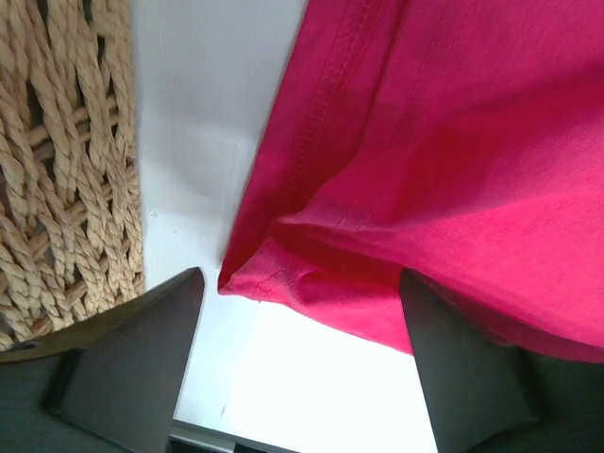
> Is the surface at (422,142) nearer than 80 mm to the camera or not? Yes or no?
No.
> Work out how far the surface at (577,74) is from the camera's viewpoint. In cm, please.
The range from the camera to the surface at (577,74) is 11.4 cm.
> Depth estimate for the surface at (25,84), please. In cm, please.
The surface at (25,84) has a depth from the camera of 9.4 cm.
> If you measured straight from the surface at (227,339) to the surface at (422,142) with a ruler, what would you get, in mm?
The actual distance between the surface at (227,339) and the surface at (422,142) is close to 173 mm.
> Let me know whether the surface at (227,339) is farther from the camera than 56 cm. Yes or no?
No.
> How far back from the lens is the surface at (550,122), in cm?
The camera sees the surface at (550,122) at a depth of 11.7 cm.
